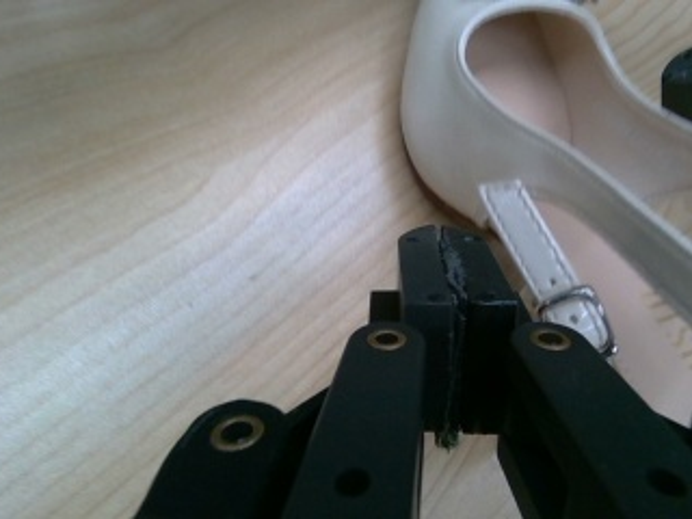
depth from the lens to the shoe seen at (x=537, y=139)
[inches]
approximately 4.9 inches
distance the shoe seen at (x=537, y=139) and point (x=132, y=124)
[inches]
approximately 4.9 inches
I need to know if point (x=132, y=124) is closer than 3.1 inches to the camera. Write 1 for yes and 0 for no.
0
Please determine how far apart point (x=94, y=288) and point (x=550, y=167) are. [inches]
approximately 5.1 inches
